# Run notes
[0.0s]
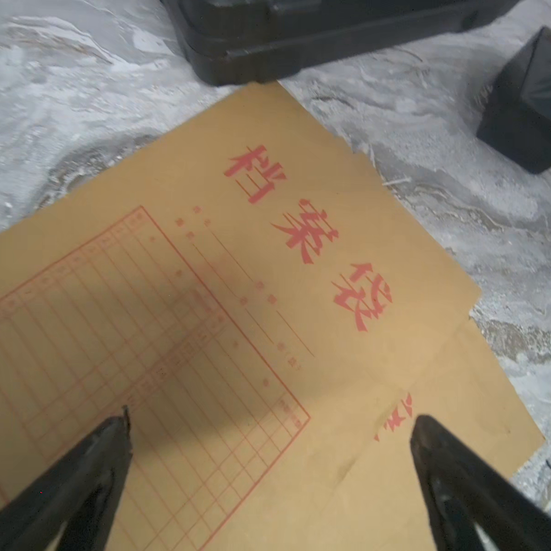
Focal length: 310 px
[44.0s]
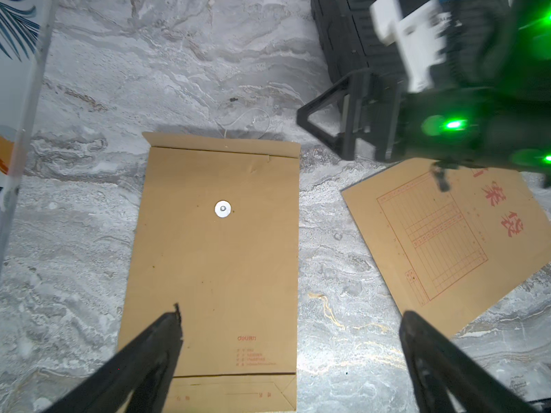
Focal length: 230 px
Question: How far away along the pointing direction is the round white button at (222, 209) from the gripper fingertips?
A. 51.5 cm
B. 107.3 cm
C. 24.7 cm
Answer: C. 24.7 cm

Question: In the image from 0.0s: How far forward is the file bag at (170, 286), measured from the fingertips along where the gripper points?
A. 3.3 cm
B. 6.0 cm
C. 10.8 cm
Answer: C. 10.8 cm

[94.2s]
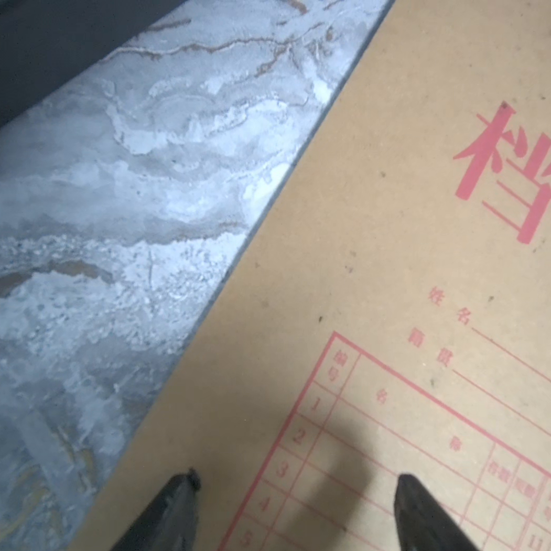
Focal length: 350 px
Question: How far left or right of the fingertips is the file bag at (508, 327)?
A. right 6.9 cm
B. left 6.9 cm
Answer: A. right 6.9 cm

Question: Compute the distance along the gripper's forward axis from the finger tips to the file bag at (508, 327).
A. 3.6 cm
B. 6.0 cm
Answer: A. 3.6 cm

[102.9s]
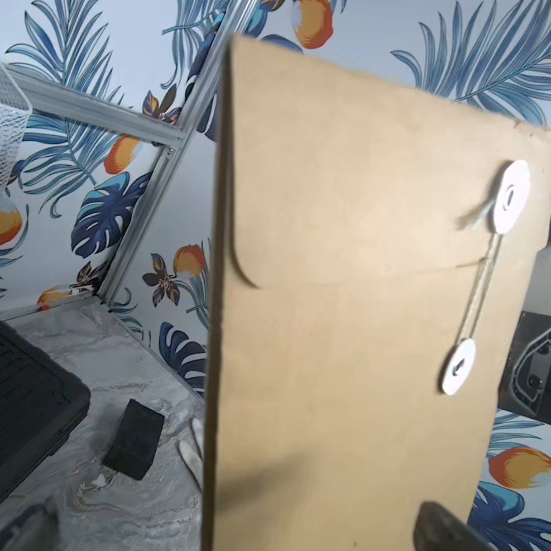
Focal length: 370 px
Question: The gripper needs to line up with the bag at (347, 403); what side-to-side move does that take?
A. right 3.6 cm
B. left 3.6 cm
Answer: A. right 3.6 cm

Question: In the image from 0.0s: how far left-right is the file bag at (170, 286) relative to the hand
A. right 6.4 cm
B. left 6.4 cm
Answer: B. left 6.4 cm

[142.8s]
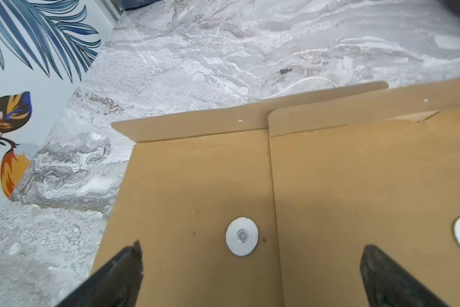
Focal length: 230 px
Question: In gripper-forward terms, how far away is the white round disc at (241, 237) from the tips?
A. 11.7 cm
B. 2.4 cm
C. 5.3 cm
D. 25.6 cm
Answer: C. 5.3 cm

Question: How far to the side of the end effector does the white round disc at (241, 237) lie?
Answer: Left 0.7 cm

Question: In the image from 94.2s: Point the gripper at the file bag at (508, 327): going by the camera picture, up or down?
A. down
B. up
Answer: B. up

